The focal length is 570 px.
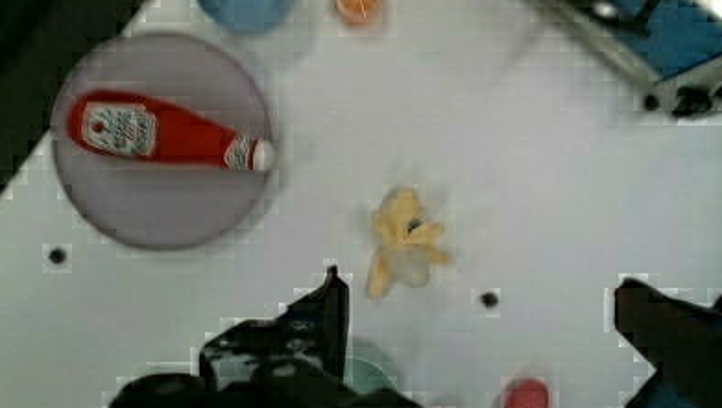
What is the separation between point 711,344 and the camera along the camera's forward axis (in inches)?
4.90

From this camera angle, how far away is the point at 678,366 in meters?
0.138

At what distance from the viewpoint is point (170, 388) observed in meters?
0.097

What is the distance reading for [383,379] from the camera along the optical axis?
0.612 m

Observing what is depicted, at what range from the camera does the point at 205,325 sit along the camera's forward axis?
611 mm

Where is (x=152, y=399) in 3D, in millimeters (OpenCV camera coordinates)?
(-34, 32, 95)

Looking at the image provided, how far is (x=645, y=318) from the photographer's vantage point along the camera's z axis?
0.154 meters

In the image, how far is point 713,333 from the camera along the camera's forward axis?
0.408 feet

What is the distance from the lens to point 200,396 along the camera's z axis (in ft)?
0.317

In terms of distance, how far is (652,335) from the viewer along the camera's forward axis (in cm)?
15.2

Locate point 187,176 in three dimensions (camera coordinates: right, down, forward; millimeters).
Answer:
(-180, -29, 596)
